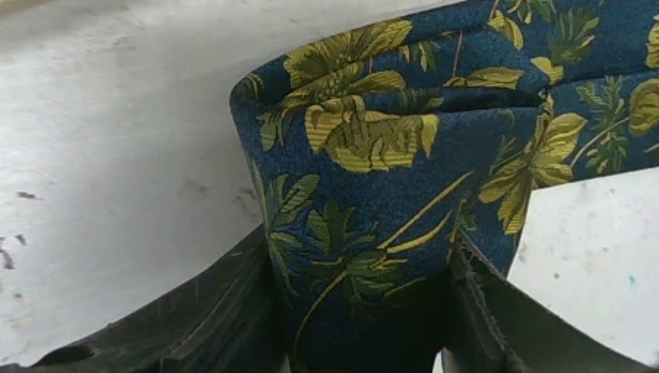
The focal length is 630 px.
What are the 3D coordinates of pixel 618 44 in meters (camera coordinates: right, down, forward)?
(0.092, -0.045, 0.191)

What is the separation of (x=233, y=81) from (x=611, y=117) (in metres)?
0.12

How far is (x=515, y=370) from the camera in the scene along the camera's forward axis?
6.5cm

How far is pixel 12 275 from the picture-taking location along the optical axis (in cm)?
16.9

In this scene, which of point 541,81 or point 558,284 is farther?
point 558,284

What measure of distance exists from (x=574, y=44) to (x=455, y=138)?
9.8 centimetres

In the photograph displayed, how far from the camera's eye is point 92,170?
0.549 ft

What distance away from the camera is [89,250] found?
173 mm

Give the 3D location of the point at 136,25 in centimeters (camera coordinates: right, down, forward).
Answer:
(-4.8, -4.0, 16.1)

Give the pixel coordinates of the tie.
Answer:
(500, 84)

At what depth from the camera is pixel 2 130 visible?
0.16 metres

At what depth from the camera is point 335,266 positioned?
0.12 meters

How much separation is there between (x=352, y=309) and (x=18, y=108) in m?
0.10

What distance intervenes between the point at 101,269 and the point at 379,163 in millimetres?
98

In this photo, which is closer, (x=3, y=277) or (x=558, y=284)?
(x=3, y=277)

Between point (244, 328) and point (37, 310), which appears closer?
point (244, 328)

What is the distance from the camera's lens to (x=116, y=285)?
177mm

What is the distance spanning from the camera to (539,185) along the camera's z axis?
200 mm
